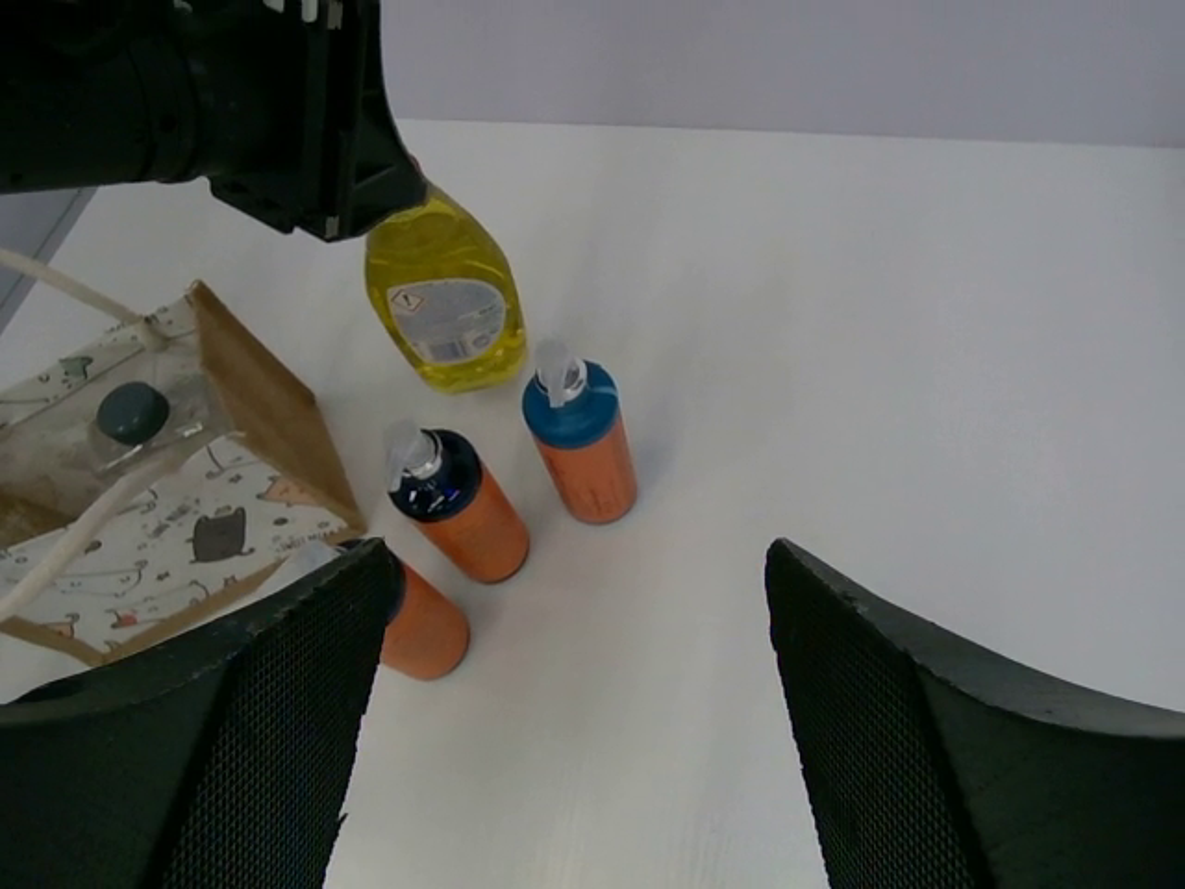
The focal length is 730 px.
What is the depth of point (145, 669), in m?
0.082
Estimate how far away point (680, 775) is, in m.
0.440
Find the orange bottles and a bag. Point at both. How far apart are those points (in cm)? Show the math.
Orange bottles: pixel (584, 445), depth ~ 41.2 cm
Bag: pixel (139, 530), depth ~ 43.9 cm
Gap in the image plane ~ 27.7 cm
Depth gap = 43.9 - 41.2 = 2.7 cm
Distance = sqrt(gap in the image plane**2 + depth gap**2) = sqrt(27.7**2 + 2.7**2) = 27.8 cm
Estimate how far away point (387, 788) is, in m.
0.462
